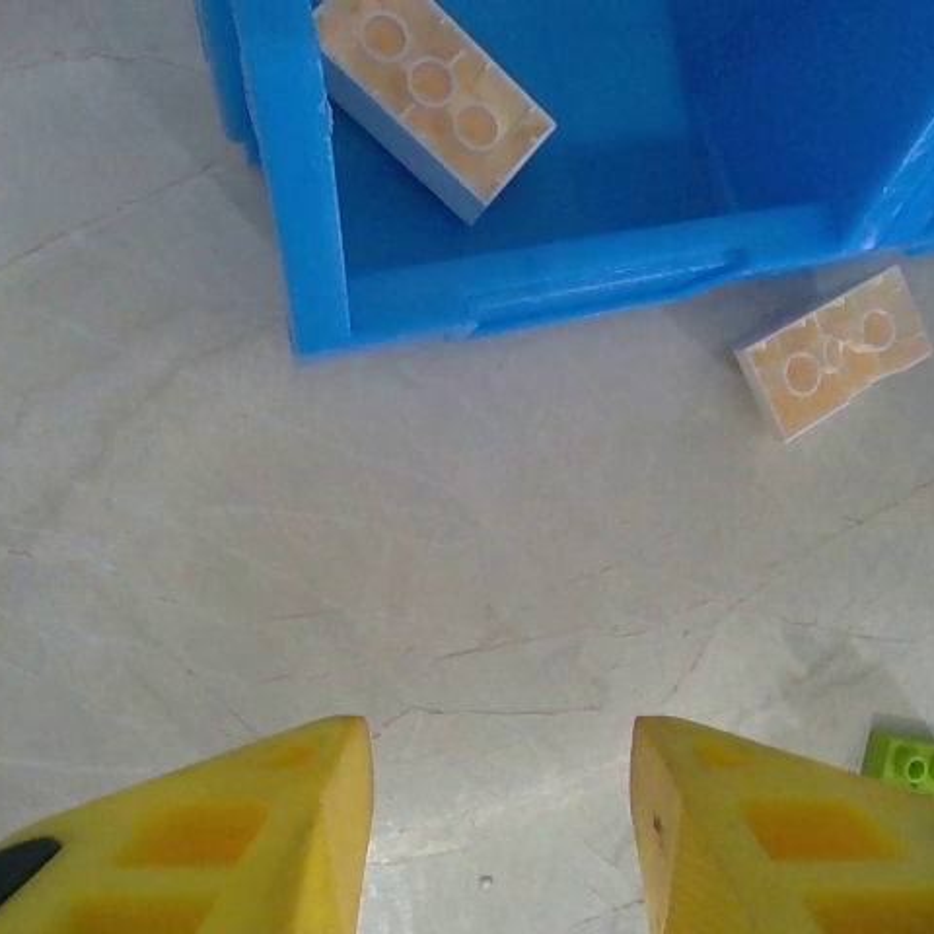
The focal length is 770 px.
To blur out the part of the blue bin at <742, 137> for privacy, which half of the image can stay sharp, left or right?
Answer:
Left
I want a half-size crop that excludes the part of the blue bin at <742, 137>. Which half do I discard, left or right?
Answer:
Right
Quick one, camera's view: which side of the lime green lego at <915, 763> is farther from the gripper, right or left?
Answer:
Right
